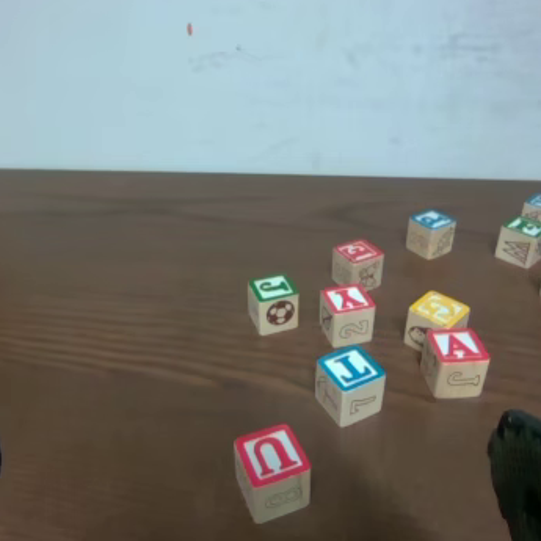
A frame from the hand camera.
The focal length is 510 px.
The separation between the fingertips and the green block @ [273, 287] measures 28cm.
